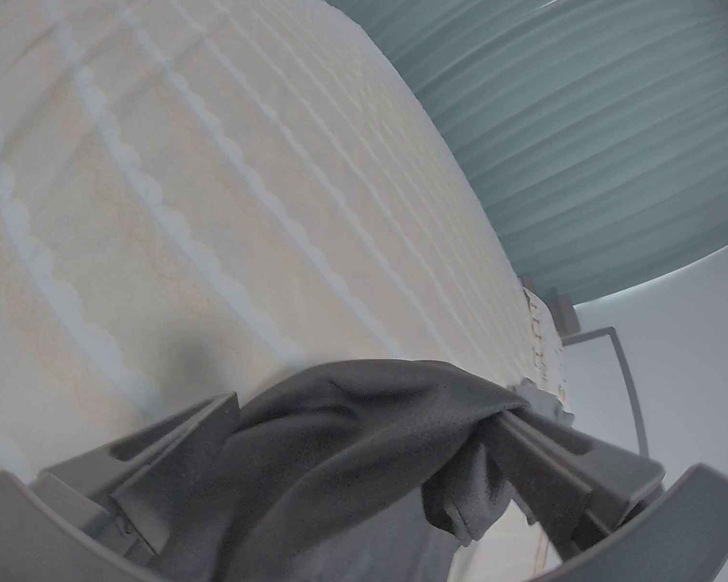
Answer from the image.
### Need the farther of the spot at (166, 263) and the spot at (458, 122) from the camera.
My answer is the spot at (458, 122).

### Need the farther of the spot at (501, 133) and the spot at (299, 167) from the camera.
My answer is the spot at (501, 133).

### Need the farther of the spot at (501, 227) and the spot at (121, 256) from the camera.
My answer is the spot at (501, 227).

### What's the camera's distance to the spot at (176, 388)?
The depth is 4.1 inches.

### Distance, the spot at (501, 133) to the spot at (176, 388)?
Somewhere around 59.6 inches.

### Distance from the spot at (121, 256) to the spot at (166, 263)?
Best guess: 1.0 inches.

